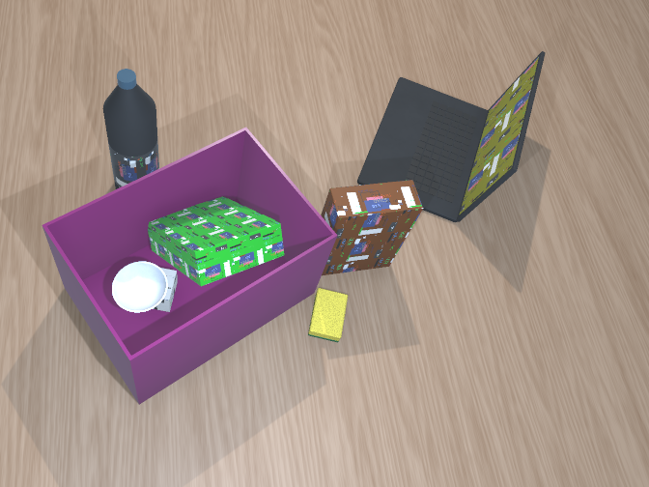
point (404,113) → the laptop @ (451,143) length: 0.4 feet
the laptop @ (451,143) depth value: 4.9 feet
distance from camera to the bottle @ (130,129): 3.6 feet
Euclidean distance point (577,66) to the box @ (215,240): 3.8 feet
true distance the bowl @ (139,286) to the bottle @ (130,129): 0.9 feet
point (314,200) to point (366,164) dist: 0.5 feet
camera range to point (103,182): 4.2 feet
